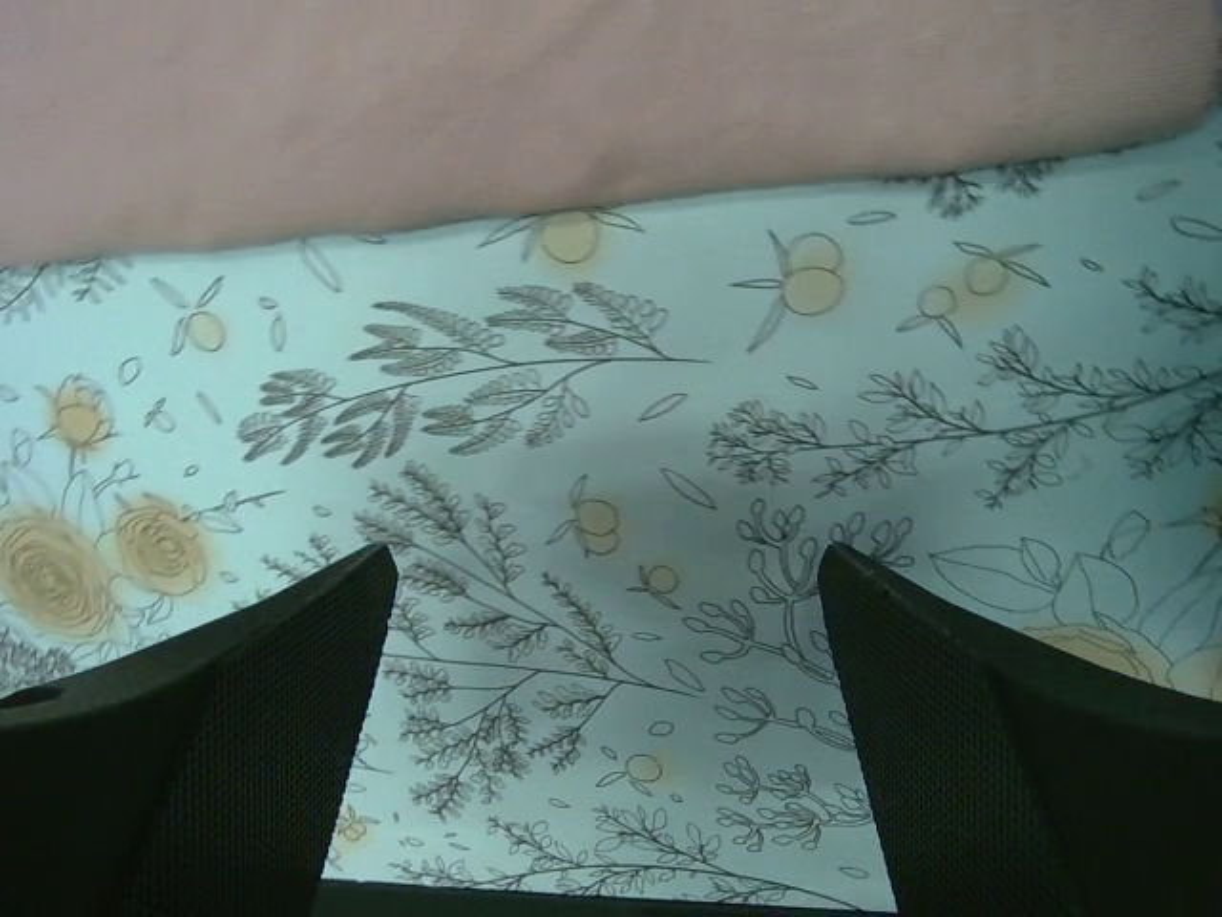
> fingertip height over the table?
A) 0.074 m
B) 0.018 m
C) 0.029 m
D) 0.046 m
B
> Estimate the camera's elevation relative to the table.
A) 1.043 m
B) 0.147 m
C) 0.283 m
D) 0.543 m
B
